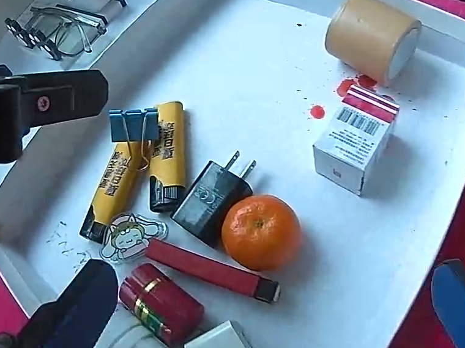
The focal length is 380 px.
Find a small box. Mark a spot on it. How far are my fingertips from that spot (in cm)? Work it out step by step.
Where the fingertips would meet: pixel (277, 254), depth ≈ 12.9 cm
Small box: pixel (355, 145), depth ≈ 19.8 cm
Forward = object depth − fingertip depth = 19.8 − 12.9 = 6.9 cm
Right of the fingertips ≈ 4.2 cm
Down from the fingertips ≈ -3.9 cm
Total distance = √(forward² + right² + down²) = √(6.9² + 4.2² + (-3.9)²) = 9.0 cm
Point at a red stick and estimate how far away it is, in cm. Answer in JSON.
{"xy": [211, 270], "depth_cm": 19.2}
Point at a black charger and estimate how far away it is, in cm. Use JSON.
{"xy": [211, 200], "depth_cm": 20.7}
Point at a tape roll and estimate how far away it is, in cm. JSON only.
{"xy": [370, 35], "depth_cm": 22.2}
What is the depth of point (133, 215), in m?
0.215
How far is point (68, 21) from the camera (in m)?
0.332
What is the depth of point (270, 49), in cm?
28.4
